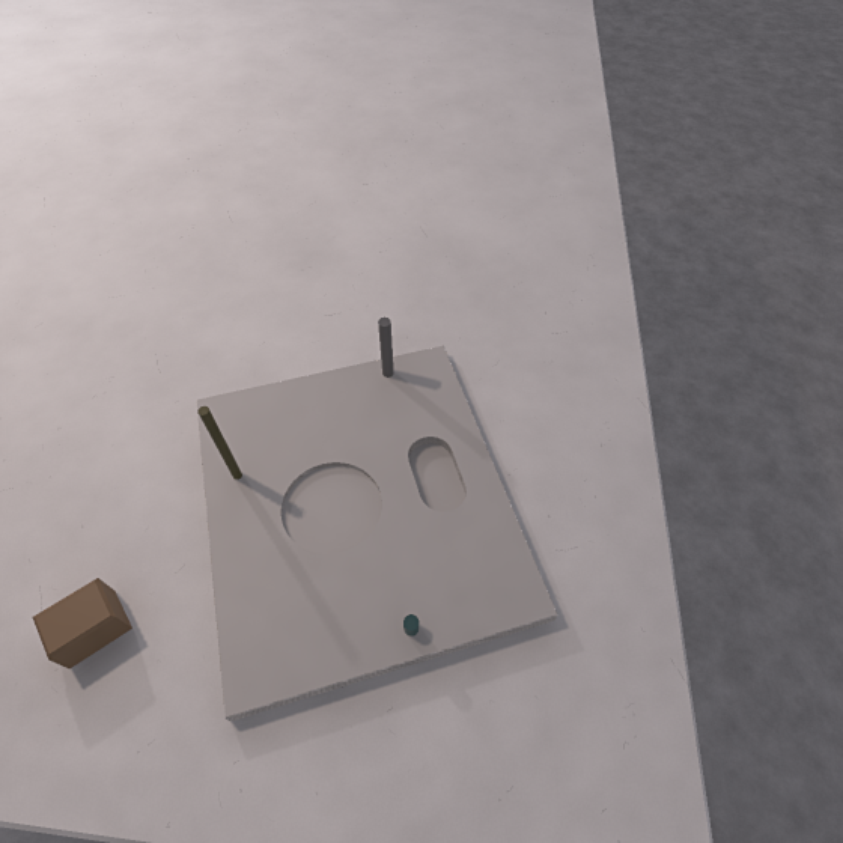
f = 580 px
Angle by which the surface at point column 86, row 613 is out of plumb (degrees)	90
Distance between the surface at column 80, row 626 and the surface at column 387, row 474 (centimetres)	15.6
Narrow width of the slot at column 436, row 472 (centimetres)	2.5
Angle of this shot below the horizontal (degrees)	55
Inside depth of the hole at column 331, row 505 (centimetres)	0.4
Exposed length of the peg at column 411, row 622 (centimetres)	1.0
